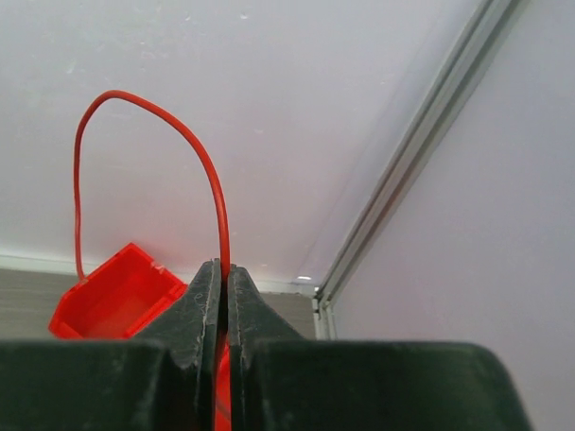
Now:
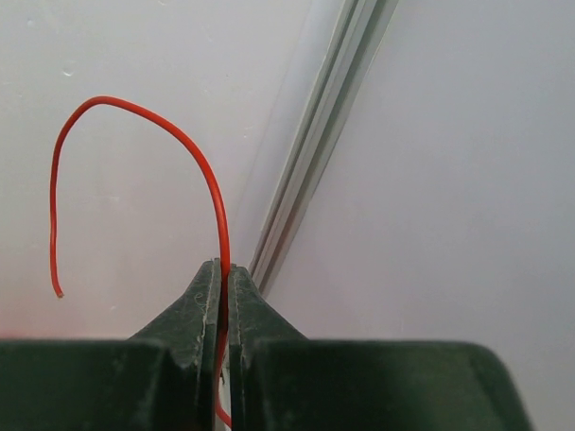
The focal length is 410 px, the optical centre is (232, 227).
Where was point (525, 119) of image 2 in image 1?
out of view
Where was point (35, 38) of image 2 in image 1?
out of view
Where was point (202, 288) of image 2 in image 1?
on the gripper
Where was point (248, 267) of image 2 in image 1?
[361, 212]
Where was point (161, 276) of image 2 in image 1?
[282, 209]
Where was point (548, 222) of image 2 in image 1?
out of view
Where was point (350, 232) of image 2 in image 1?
[474, 176]
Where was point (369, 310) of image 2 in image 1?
[483, 247]
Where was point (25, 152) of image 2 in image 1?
[196, 83]
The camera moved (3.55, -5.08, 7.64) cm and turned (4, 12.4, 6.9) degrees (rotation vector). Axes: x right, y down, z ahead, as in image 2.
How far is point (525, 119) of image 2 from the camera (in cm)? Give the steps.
Match in image 1: out of view, so can't triangulate
Depth by eye ~ 23.5 cm
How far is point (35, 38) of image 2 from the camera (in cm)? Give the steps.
Match in image 1: out of view, so can't triangulate
Depth by eye ~ 32.0 cm
